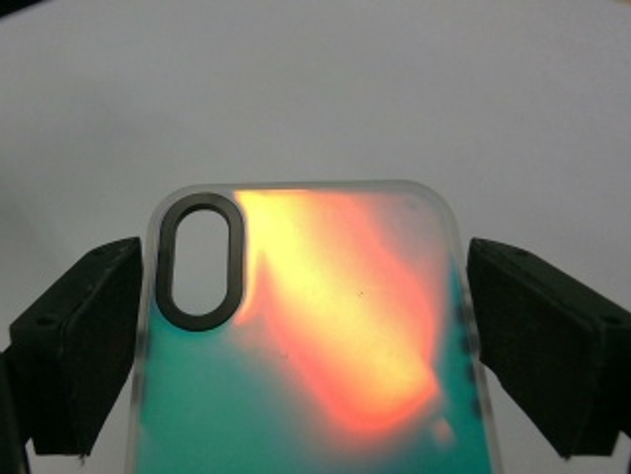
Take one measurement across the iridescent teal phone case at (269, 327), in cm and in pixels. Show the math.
Actual size ≈ 7.1 cm
Opposite edges: (139, 327), (468, 327)
Size in pixels = 468 - 139 = 329 px
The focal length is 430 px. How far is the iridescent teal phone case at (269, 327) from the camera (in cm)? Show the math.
Depth = focal length · actual size / size in pixels = 430 · 7.1 / 329 = 9.3 cm
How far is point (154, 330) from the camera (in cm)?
9.3
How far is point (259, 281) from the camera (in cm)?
9.6
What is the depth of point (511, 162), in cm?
20.3
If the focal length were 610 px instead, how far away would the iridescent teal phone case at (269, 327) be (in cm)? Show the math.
Depth = focal length · actual size / size in pixels = 610 · 7.1 / 329 = 13.2 cm
